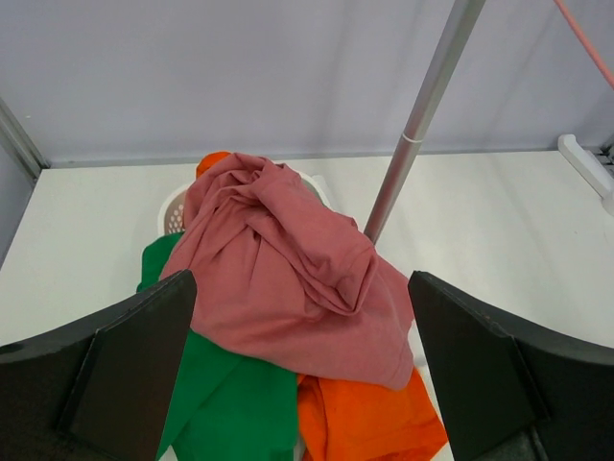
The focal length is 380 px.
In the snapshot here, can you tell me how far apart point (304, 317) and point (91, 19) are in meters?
0.490

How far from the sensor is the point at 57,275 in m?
0.538

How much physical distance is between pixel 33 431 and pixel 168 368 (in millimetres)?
57

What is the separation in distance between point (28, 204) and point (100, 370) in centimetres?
68.5

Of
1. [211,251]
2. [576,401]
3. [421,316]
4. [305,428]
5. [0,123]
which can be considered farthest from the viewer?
[0,123]

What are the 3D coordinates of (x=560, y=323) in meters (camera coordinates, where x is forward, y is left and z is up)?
(0.549, -0.374, -0.132)

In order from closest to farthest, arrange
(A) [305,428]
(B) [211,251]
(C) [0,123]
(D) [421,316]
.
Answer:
1. (D) [421,316]
2. (A) [305,428]
3. (B) [211,251]
4. (C) [0,123]

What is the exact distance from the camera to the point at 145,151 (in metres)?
0.693

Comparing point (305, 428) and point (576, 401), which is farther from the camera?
point (305, 428)

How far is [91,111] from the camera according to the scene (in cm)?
61.4

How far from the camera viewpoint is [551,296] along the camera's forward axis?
1.887ft

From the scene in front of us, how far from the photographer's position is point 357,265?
0.348 meters

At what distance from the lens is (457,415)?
107 mm

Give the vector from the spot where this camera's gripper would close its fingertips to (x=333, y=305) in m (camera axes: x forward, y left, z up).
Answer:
(0.238, -0.028, -0.055)

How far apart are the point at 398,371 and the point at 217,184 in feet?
0.962

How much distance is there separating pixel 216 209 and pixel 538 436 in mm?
391

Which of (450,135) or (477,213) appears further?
(450,135)

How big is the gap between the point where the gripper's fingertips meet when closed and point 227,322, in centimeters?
25.0

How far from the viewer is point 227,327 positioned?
37.7cm

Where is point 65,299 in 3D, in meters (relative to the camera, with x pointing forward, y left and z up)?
(0.517, 0.339, -0.091)

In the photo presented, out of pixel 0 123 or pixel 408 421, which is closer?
pixel 408 421

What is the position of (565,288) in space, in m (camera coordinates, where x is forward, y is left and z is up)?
(0.585, -0.407, -0.086)

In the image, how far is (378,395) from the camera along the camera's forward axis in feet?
1.270

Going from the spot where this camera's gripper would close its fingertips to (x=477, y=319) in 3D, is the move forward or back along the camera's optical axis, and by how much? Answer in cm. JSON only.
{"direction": "back", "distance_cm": 5.4}

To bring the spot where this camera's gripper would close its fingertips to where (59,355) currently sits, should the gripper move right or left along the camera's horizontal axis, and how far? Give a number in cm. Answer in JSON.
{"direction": "left", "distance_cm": 4.4}

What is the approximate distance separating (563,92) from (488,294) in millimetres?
437

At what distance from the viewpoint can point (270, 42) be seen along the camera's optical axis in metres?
0.559
